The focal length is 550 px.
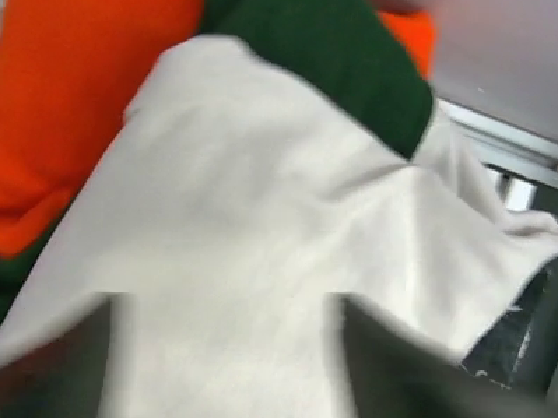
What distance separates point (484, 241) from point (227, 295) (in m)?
0.101

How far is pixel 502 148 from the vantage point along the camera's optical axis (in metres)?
0.381

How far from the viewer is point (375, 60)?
0.727ft

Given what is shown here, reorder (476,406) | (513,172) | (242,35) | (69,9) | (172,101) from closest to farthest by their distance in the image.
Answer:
(476,406) → (172,101) → (242,35) → (69,9) → (513,172)

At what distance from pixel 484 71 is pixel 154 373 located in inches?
9.24

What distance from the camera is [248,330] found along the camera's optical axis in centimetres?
21.7

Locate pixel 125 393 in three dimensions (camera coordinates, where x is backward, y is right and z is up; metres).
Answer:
(-0.230, -0.067, -0.080)

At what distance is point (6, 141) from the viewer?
228 millimetres

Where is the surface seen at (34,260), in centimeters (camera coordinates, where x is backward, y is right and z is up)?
(-23.0, -10.7, -2.2)

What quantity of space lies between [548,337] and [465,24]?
212 mm

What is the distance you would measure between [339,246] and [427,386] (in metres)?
0.126

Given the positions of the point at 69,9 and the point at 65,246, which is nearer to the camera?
the point at 65,246

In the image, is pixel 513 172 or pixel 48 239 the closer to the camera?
pixel 48 239

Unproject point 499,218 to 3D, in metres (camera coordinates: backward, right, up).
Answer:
(-0.223, 0.086, -0.004)

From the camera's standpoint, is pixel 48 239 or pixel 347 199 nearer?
pixel 347 199

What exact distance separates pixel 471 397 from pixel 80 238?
0.161 meters

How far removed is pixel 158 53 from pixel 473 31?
0.146 metres

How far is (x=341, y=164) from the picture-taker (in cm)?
20.9

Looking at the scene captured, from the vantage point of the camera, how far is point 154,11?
24.5 cm

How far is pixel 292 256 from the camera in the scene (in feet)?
0.687

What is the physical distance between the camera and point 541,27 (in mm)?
244

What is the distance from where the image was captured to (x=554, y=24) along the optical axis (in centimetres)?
23.8

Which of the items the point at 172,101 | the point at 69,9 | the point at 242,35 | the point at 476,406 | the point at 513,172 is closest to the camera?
the point at 476,406
